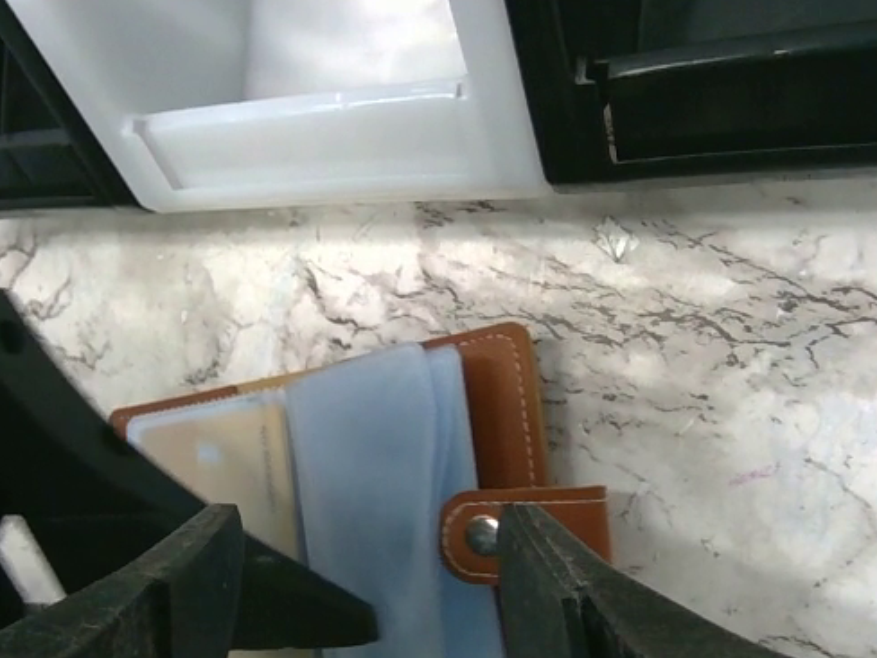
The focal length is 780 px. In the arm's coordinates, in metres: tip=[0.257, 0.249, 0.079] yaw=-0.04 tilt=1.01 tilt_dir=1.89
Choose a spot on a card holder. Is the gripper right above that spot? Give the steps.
Card holder: at (419, 414)
Where the gripper would land: (449, 509)
Error right in the picture ≈ -0.010 m
Error up in the picture ≈ 0.022 m
Picture right, in the arm's axes = (cos(yaw), sin(yaw)) = (cos(-0.04), sin(-0.04)) = (0.999, -0.040)
Picture up, in the arm's axes = (-sin(yaw), cos(yaw)) = (0.040, 0.999)
Move = error right × picture right + error up × picture up = -0.010 × (0.999, -0.040) + 0.022 × (0.040, 0.999) = (-0.009, 0.022) m
Target = tip + move = (0.257, 0.249) + (-0.009, 0.022) = (0.248, 0.271) m
Length of the move = √((-0.009)² + 0.022²) = 0.024 m
Lined up (within 0.02 m)? 0.024 ≥ 0.02, so no
